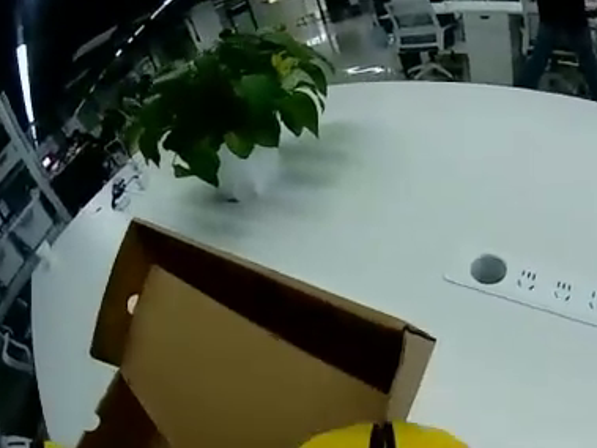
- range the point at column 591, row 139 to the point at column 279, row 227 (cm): 56.9
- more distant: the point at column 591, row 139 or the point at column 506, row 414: point at column 591, row 139
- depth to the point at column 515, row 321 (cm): 25.7
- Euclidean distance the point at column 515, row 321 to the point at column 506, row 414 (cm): 9.6
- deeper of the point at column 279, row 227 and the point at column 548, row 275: point at column 279, row 227
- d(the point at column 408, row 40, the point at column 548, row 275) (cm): 313.2
